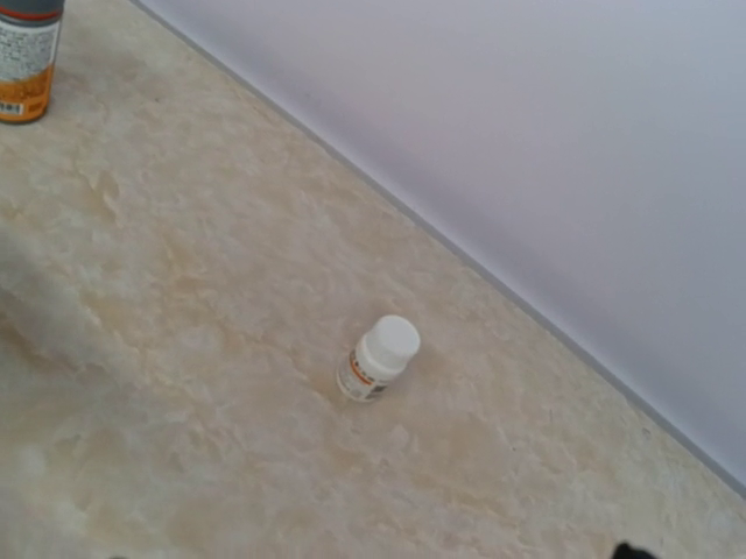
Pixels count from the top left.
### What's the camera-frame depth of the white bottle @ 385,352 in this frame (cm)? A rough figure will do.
Around 34 centimetres

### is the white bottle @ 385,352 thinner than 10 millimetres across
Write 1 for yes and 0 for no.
0

